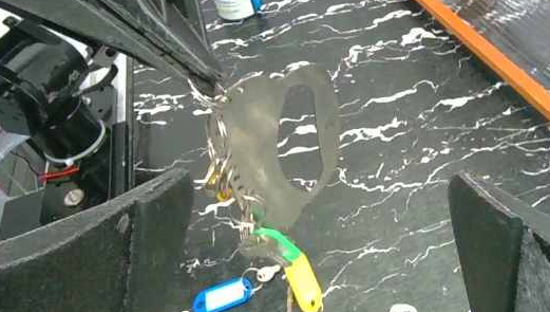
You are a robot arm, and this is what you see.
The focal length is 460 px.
> How far is pixel column 170, row 122 from me, looking through this camera?
Estimated at 546 millimetres.
> If you measured from the camera, would pixel column 38, row 249 or pixel column 490, row 122 be closer?
It's pixel column 38, row 249.
> Give me the depth of pixel column 36, row 299.
It's about 80 millimetres away.
> Figure out whether pixel column 463, row 230 or pixel column 186, row 220 is nearer the camera.
That would be pixel column 463, row 230.
> From pixel column 170, row 122, how far is pixel column 36, row 299?
477 millimetres
> Find the depth of pixel column 154, row 292.
Pixel column 154, row 292 sits about 126 millimetres away.
